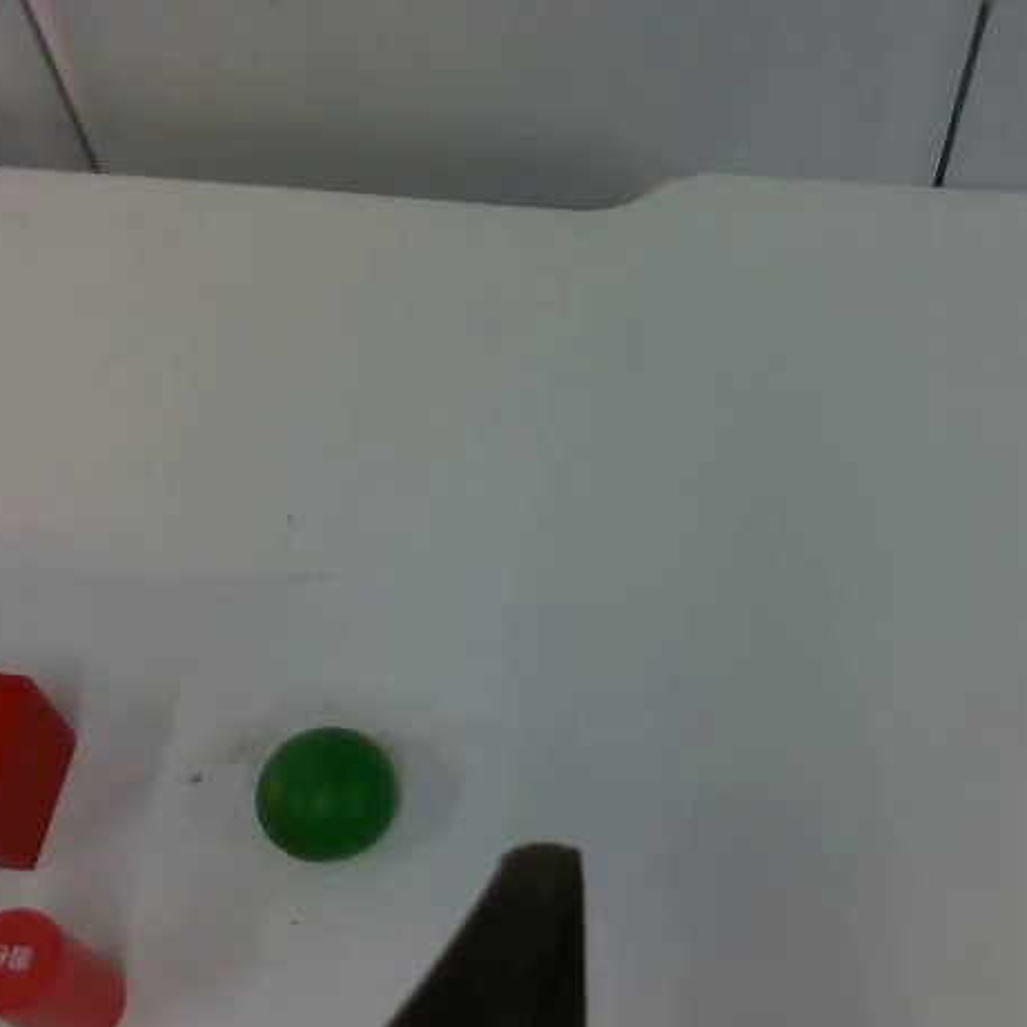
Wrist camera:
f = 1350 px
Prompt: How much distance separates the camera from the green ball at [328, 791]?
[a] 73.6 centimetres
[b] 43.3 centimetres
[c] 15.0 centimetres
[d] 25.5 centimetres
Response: b

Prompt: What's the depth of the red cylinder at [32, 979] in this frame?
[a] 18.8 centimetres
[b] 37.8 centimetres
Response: b

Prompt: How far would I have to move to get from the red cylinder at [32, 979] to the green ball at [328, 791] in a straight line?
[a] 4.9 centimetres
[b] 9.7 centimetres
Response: b

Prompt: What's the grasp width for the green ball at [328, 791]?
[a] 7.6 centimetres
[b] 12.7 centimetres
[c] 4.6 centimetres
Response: c

